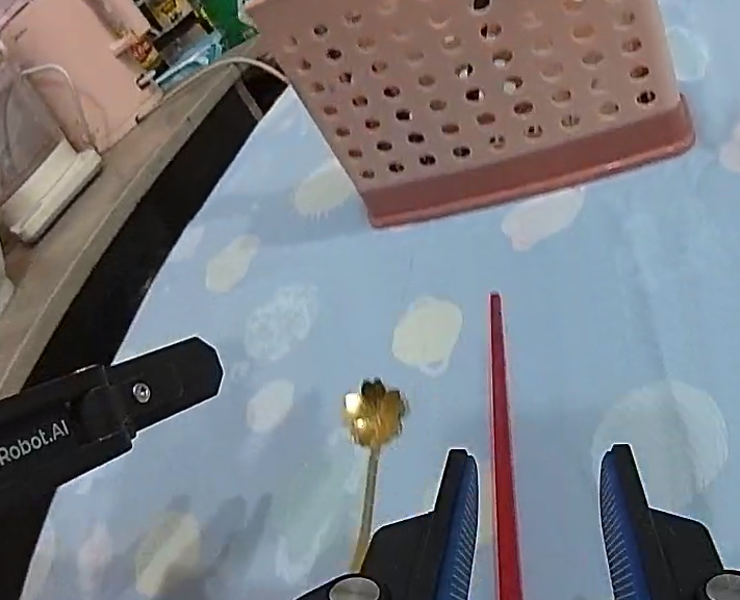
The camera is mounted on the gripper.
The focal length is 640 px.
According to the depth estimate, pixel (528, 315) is 10.3 in from the camera.
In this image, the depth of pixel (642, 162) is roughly 11.3 in.
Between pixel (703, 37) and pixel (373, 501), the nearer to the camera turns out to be pixel (373, 501).
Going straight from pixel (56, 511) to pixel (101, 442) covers 12.1 in.
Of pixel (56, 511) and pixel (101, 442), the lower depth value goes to pixel (101, 442).
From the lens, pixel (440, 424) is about 9.8 in away.
